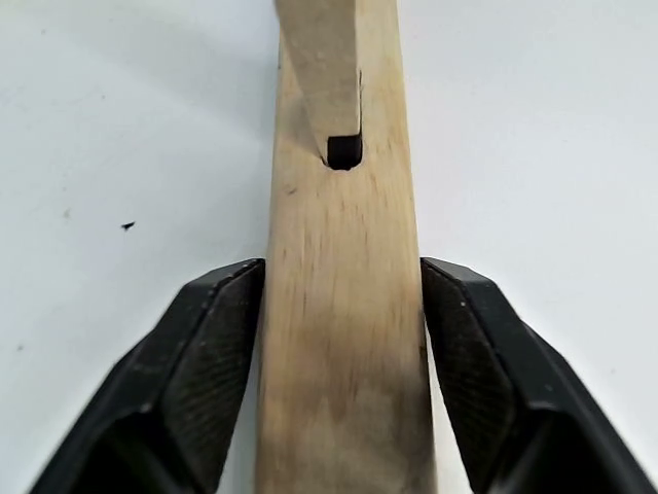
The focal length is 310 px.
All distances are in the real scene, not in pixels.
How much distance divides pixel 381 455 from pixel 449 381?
0.02m

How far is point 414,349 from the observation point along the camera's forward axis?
0.257 ft

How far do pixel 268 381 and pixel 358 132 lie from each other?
0.07m

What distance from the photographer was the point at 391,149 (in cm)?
9.5

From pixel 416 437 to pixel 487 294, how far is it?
37 millimetres

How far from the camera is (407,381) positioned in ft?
0.25

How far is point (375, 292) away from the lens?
8.3 cm

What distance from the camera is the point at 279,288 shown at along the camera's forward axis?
0.272ft

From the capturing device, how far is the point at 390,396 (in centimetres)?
7.6

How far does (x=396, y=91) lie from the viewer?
0.335 feet

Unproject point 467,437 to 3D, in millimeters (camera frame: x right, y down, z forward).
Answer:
(28, 38, 66)

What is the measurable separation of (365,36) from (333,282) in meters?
0.09

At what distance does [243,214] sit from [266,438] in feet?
0.23

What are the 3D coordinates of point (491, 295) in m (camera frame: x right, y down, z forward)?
(0.034, 0.008, 0.068)

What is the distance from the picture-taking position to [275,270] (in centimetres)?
8.5

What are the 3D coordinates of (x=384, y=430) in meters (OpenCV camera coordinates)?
(0.012, 0.041, 0.074)

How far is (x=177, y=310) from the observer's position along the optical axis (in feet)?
0.21

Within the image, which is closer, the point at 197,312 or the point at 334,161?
the point at 197,312

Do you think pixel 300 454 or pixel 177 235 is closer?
pixel 300 454

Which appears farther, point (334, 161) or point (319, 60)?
point (334, 161)
